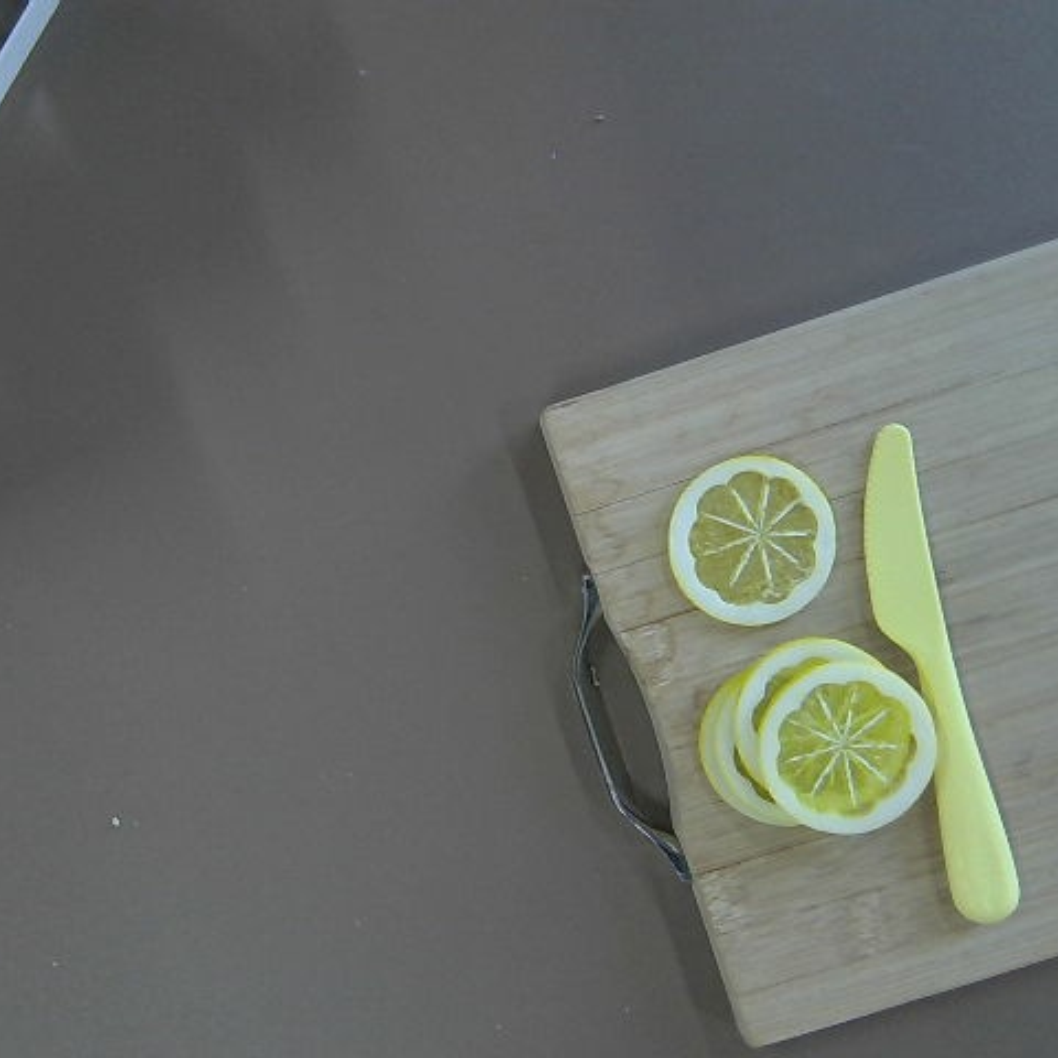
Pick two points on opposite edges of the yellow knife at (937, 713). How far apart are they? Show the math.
Physical size ≈ 16.7 cm
Edge pixels: (872, 444), (988, 922)
Apparent size = sqrt((988 - 872)^2 + (922 - 444)^2) = 492 px
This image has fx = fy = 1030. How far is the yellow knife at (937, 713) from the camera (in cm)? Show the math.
Depth = focal length * physical size / apparent size = 1030 * 16.7 / 492 = 35.0 cm
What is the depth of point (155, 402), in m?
0.39
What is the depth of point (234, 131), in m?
0.39
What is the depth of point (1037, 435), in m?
0.36
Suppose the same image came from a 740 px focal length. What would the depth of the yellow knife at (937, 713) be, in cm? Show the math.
Depth = focal length * physical size / apparent size = 740 * 16.7 / 492 = 25.1 cm
